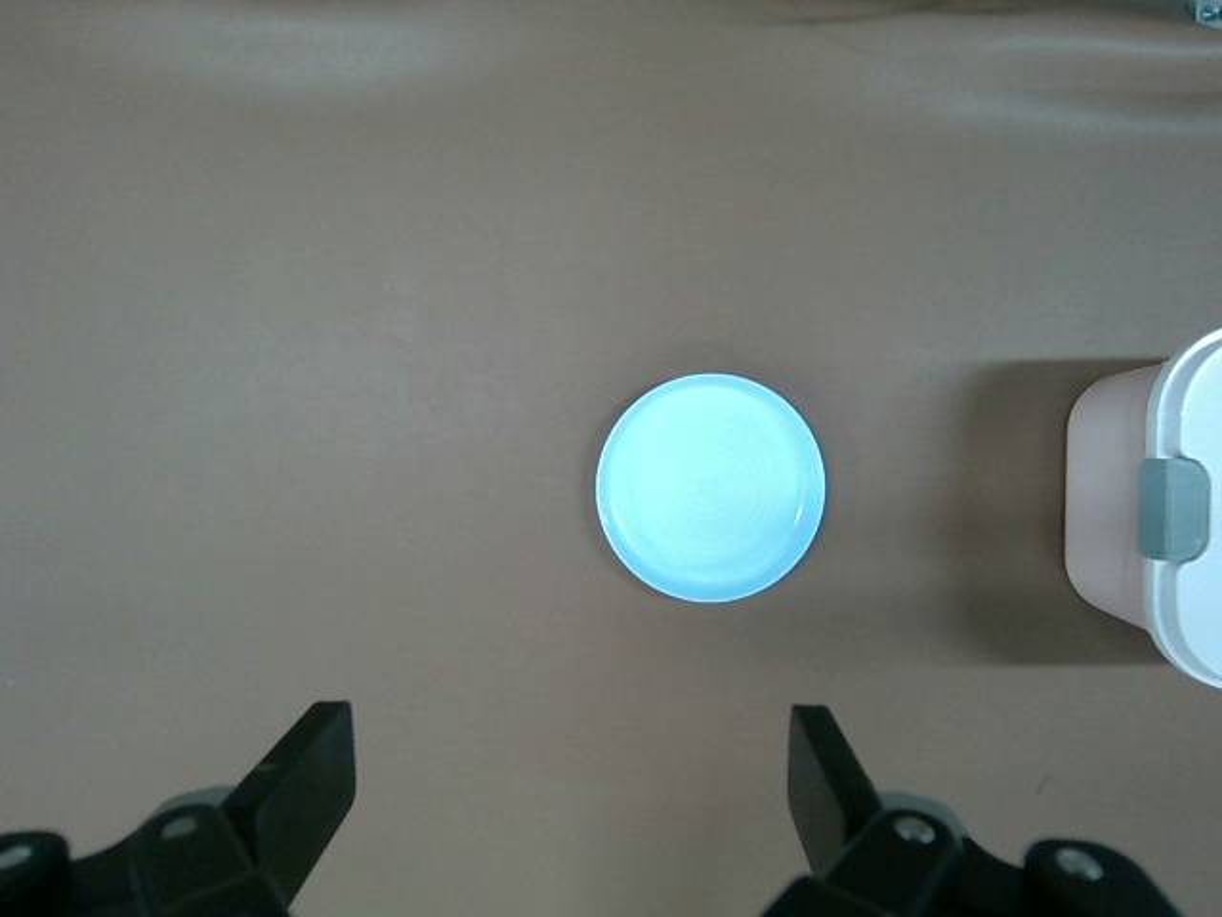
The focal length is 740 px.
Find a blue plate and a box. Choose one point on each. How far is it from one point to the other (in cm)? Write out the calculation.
Blue plate: at (711, 488), depth: about 61.4 cm
Box: at (1165, 516), depth: about 46.4 cm
Gap in the image plane: about 27.0 cm
Depth gap = 61.4 - 46.4 = 15.0 cm
Straight-line distance = sqrt(gap in the image plane^2 + depth gap^2) = sqrt(27.0^2 + 15.0^2) = 30.9 cm
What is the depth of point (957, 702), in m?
0.627
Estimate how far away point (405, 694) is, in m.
0.622
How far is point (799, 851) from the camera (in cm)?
63.0
